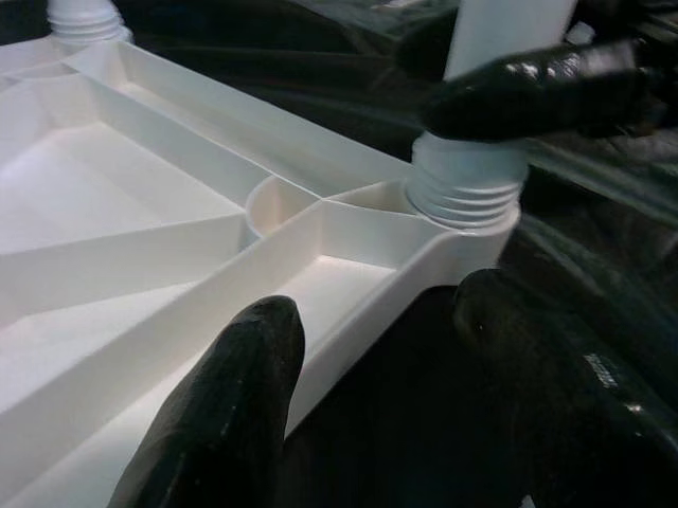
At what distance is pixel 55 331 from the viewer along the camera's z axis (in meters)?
0.18

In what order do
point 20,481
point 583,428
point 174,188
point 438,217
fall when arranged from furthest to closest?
1. point 174,188
2. point 438,217
3. point 20,481
4. point 583,428

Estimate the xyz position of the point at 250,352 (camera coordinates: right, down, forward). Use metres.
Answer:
(-0.015, 0.017, 0.071)

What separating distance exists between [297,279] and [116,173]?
15.3 centimetres

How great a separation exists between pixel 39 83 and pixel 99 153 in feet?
0.20

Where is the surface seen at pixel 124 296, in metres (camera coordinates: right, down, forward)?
(-0.098, 0.020, 0.192)

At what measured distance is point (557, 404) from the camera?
6.4 cm

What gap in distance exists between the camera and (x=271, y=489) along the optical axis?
0.235 feet

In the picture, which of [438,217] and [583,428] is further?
[438,217]

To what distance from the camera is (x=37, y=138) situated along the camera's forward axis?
283 mm

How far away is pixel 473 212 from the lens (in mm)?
179

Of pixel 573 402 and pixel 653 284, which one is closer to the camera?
pixel 573 402

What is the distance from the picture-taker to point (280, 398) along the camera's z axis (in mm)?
78

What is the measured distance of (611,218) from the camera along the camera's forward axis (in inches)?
11.59

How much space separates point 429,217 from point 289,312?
0.367 feet

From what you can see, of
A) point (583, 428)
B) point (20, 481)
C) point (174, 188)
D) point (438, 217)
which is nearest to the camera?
point (583, 428)

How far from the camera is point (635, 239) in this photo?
0.28 meters

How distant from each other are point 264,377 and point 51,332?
151 mm

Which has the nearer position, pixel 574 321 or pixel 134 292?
pixel 574 321

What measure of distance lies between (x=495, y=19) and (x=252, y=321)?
120 millimetres

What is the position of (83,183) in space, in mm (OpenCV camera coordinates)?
(-157, -42, 257)

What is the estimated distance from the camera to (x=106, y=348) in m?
0.14
